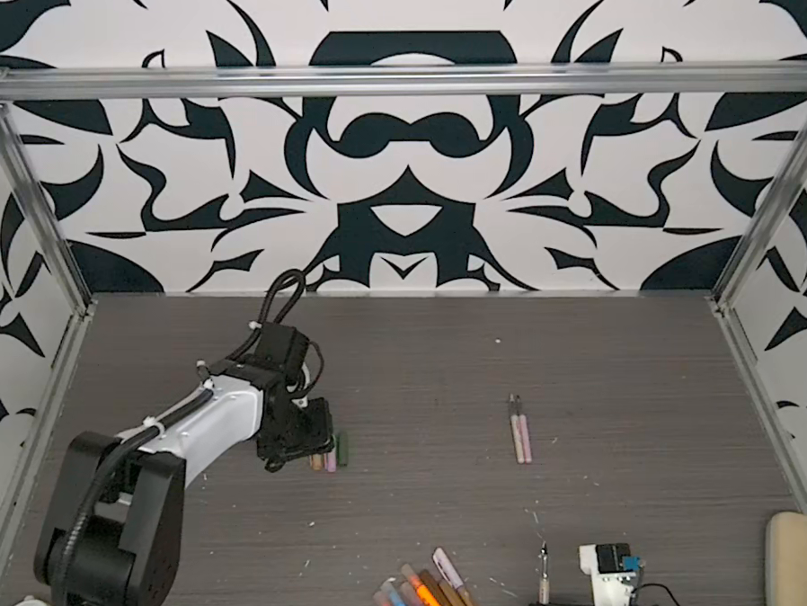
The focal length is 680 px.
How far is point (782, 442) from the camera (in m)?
1.094
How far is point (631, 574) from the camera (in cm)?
72.5
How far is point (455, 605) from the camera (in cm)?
86.8
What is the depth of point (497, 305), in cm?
126.8
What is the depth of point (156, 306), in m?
1.253
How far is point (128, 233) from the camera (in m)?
1.182
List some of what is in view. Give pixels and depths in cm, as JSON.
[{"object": "green pen beige body", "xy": [513, 423], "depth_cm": 105.5}]
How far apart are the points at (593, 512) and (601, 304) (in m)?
0.451
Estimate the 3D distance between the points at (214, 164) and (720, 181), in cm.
81.4
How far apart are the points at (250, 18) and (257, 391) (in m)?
0.531
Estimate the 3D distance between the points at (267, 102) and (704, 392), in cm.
83.3
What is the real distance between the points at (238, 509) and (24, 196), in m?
0.606
